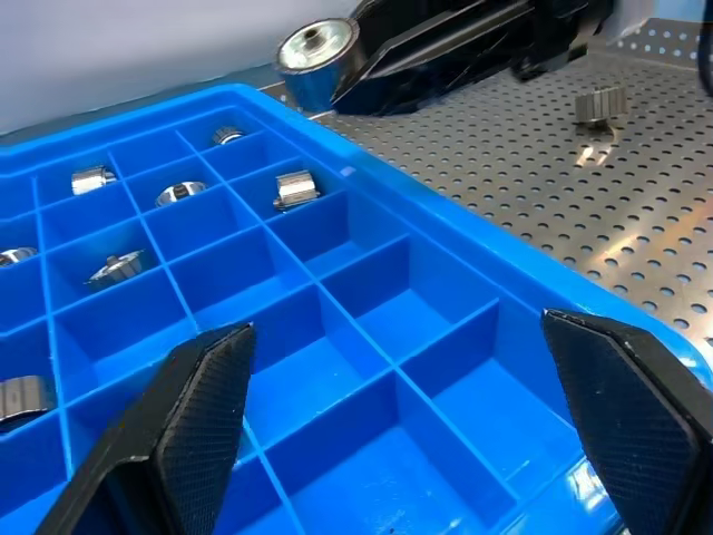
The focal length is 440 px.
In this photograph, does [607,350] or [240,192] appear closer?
[607,350]

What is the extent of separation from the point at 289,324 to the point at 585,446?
0.474 ft

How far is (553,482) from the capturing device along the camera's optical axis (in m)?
0.121

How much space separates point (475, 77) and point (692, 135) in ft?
1.012

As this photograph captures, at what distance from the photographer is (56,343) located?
183 mm

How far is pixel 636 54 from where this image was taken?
1.691 ft

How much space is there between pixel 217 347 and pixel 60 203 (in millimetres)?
234

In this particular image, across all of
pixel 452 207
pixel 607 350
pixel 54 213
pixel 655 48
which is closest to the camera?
pixel 607 350

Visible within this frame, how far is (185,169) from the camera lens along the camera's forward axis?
0.293 m

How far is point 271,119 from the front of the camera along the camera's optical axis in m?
0.305

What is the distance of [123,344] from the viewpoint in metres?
0.225

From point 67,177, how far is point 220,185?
0.394 feet

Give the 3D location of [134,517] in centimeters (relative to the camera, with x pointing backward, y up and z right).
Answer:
(-6.1, -3.4, -3.1)

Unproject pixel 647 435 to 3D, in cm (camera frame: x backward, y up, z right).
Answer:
(-6.8, -2.5, 4.5)

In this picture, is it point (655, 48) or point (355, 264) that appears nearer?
point (355, 264)

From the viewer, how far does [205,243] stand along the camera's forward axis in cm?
27.5

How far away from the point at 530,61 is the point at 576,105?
0.898 ft

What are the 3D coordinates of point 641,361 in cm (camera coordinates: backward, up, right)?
(-7.1, -1.5, 4.6)

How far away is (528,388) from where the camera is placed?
7.66 inches

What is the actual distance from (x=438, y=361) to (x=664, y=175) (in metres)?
0.275

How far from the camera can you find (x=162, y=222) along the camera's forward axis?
0.831 ft

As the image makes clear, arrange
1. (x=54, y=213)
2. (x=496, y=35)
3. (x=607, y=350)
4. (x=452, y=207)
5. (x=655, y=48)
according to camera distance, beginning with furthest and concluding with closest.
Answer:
(x=655, y=48) > (x=54, y=213) > (x=452, y=207) > (x=496, y=35) > (x=607, y=350)

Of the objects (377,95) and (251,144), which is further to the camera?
(251,144)
